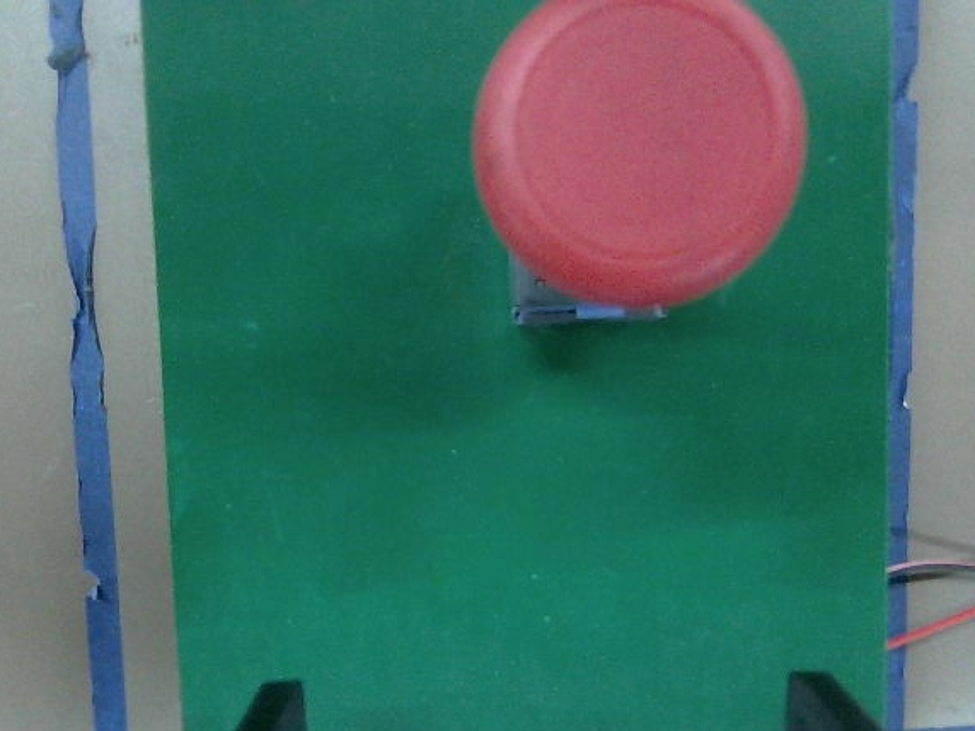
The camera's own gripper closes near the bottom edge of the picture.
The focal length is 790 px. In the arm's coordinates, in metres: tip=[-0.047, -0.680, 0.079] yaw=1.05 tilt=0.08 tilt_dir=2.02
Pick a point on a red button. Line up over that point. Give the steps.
Red button: pixel (640, 123)
Where the gripper would land: (537, 683)
Error right in the picture ≈ 0.010 m
Error up in the picture ≈ 0.100 m
Picture right, in the arm's axes = (cos(yaw), sin(yaw)) = (cos(1.05), sin(1.05)) = (0.498, 0.867)
Picture up, in the arm's axes = (-sin(yaw), cos(yaw)) = (-0.867, 0.498)
Move = error right × picture right + error up × picture up = 0.010 × (0.498, 0.867) + 0.100 × (-0.867, 0.498) = (-0.082, 0.058) m
Goal = tip + move = (-0.047, -0.680) + (-0.082, 0.058) = (-0.129, -0.622) m
Length of the move = √((-0.082)² + 0.058²) = 0.100 m
Already lined up (within 0.02 m)? 0.100 ≥ 0.02, so no
